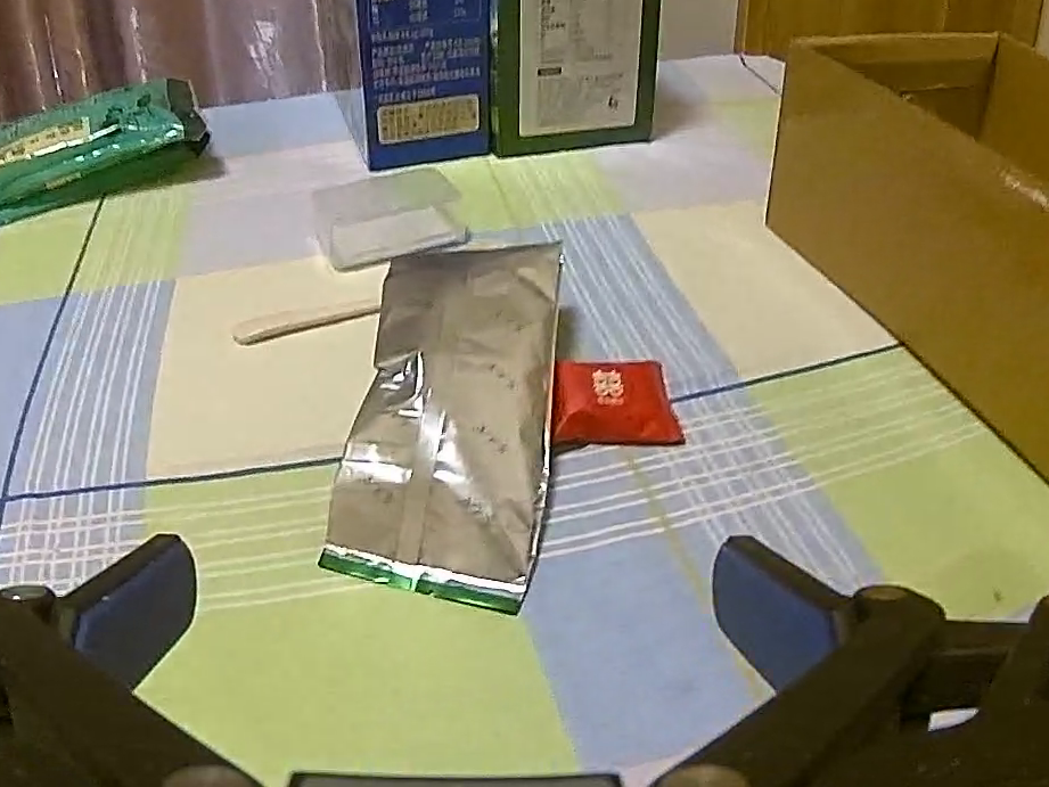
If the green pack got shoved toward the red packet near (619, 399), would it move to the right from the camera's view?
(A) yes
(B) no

(A)

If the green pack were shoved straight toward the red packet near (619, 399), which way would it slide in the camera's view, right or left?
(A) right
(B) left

(A)

